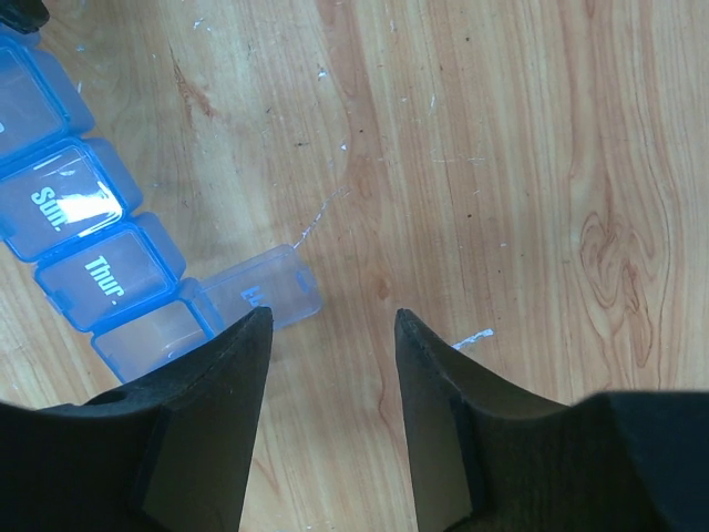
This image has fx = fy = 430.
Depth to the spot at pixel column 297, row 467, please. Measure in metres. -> 0.213 meters
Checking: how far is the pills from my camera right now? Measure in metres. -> not in this picture
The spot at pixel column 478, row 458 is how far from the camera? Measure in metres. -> 0.057 meters
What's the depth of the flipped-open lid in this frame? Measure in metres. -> 0.170 meters
